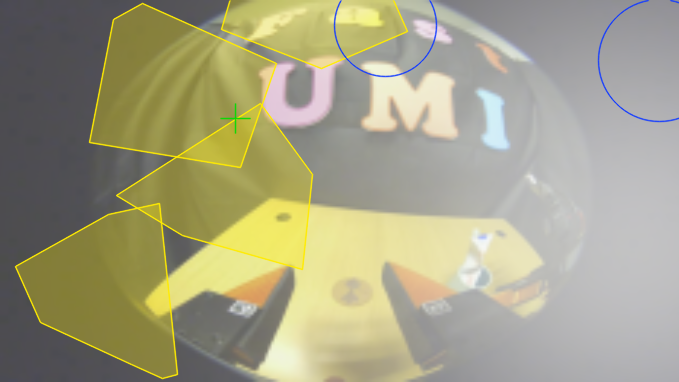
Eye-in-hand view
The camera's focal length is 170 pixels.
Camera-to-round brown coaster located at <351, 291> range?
Approximately 12.0 inches
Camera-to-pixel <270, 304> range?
Approximately 3.0 inches
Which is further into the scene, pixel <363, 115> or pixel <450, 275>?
Pixel <363, 115>
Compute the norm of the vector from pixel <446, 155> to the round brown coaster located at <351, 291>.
Approximately 23.5 inches
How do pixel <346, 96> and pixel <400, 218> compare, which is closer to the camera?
Pixel <346, 96>
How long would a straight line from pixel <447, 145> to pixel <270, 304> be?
Approximately 27.1 inches
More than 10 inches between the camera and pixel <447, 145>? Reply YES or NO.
YES
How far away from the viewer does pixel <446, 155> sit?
Approximately 20.9 inches
